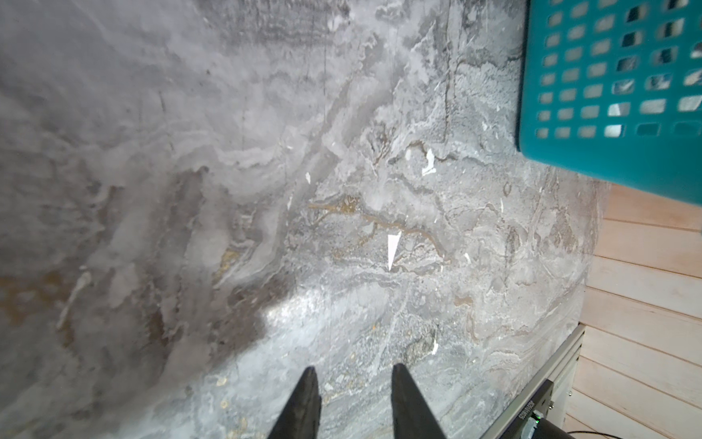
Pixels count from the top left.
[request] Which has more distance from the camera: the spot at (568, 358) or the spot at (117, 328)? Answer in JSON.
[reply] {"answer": "spot at (568, 358)"}
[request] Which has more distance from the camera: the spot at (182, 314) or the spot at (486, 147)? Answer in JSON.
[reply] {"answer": "spot at (486, 147)"}
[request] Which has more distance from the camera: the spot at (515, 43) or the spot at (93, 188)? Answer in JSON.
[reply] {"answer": "spot at (515, 43)"}
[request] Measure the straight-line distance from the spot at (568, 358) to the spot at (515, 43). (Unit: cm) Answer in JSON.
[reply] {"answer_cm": 56.9}
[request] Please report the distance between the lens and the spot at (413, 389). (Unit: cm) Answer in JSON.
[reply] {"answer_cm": 7.8}
